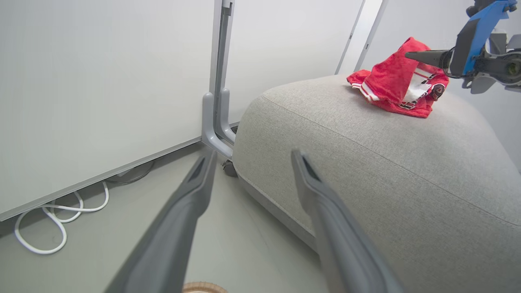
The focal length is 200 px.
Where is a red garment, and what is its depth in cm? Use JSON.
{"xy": [404, 84], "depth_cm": 35.9}
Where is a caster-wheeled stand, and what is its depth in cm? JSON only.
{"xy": [226, 169], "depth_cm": 68.4}
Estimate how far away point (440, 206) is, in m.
0.263
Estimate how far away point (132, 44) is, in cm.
41.6
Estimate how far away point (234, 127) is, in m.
0.846
